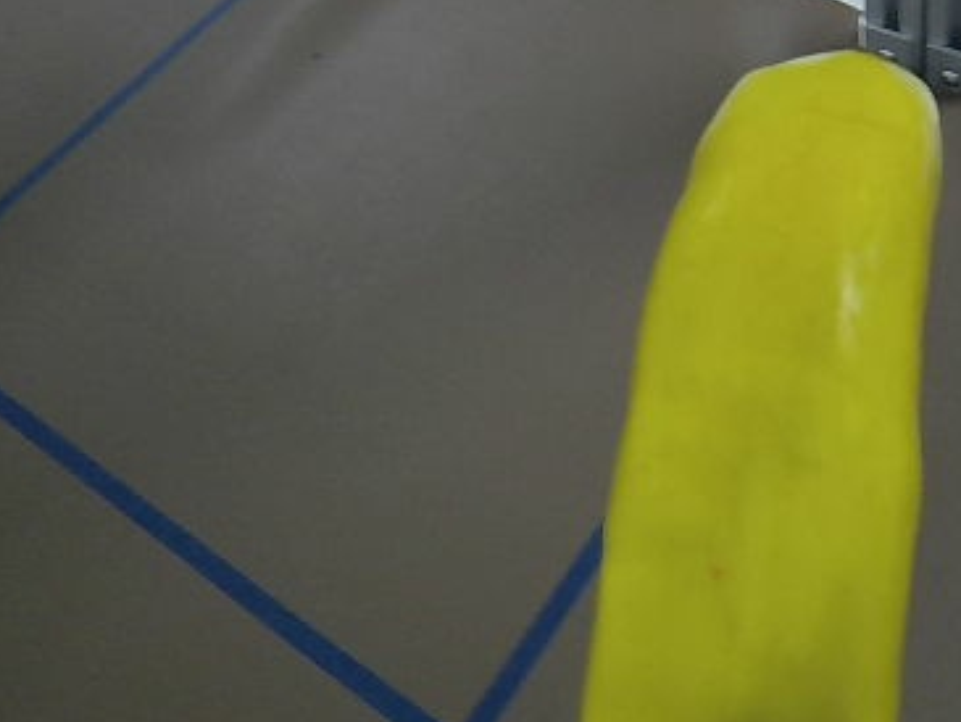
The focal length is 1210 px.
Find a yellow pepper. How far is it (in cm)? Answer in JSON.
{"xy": [764, 501], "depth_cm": 13.1}
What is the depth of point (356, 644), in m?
0.471
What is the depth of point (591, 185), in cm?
58.8
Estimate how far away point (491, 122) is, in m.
0.626
